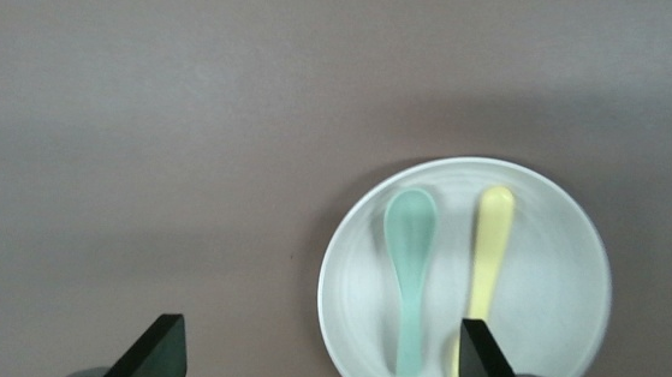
Input: Relative to the plate at pixel (565, 271), which way is the spoon at pixel (410, 271) in the photo: right or left?
(A) right (B) left
Output: B
Input: Would the fork at pixel (492, 253) have to shift to the right or to the left to be centred horizontally in the shot?
(A) right (B) left
Output: B
Input: With a forward move of 0.34 metres, do the fingertips end up short of where they'd be level with the spoon at pixel (410, 271)?
(A) No (B) Yes
Output: A
